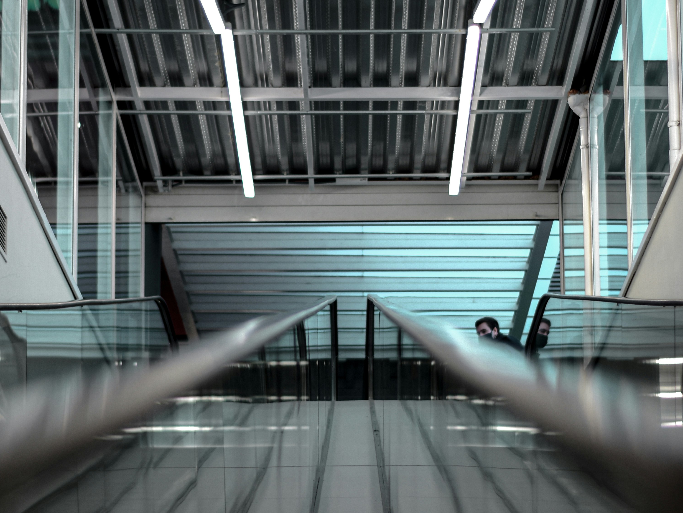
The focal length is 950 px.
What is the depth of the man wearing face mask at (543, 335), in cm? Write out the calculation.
Endpoints: (546, 317), (537, 354)
Physical size ≈ 33.3 cm
Size in the image = √((546 − 537)² + (354 − 317)²) = 38 px
Depth = focal length × physical size / size in the image = 950 × 33.3 / 38 = 832.5 cm
